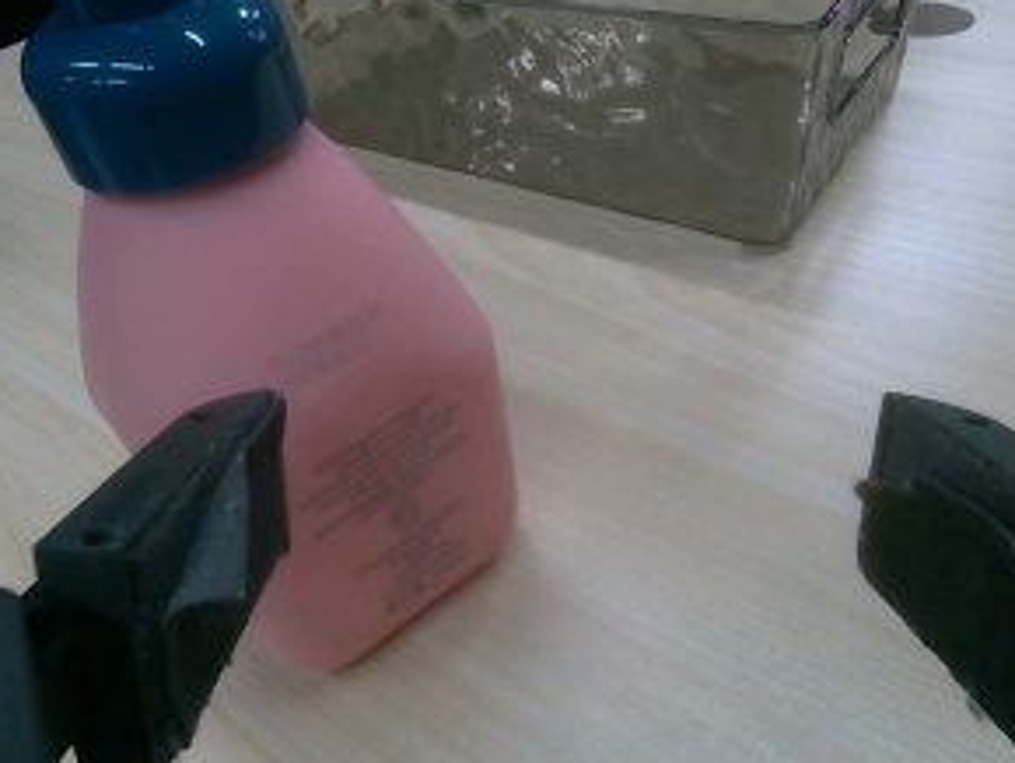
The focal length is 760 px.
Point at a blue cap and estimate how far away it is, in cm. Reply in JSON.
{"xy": [155, 64], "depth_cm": 10.0}
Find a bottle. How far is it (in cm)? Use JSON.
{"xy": [264, 281], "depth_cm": 11.5}
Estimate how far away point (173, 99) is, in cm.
10.1
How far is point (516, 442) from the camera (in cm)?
21.5
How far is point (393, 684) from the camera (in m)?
0.169
